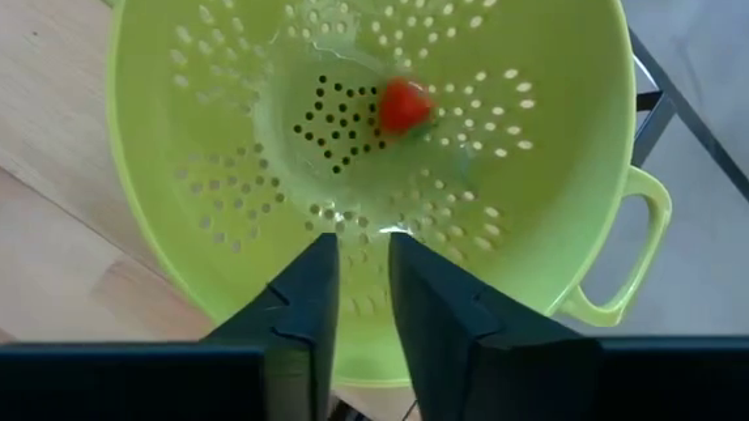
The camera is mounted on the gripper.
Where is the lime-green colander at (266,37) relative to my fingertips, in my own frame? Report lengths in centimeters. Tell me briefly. Move 3.4 cm left, 5.1 cm up and 6.3 cm forward.
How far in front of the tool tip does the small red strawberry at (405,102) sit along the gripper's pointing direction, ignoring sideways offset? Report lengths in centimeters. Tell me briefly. 7.6 cm forward.
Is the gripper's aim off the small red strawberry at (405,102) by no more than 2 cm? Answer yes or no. No
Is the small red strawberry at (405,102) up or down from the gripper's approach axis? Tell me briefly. It's up.
